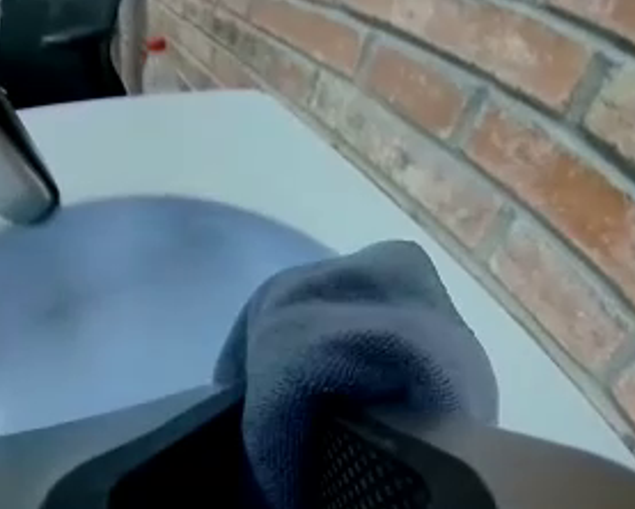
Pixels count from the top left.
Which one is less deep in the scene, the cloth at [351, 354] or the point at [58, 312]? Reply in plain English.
Between the cloth at [351, 354] and the point at [58, 312], the one closer to the camera is the cloth.
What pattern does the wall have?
It has rows of rough bricks separated by grey mortar lines.
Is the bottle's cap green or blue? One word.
Red
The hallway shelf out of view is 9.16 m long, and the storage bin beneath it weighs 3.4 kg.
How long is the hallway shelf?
9.16 m
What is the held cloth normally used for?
Wiping and drying things
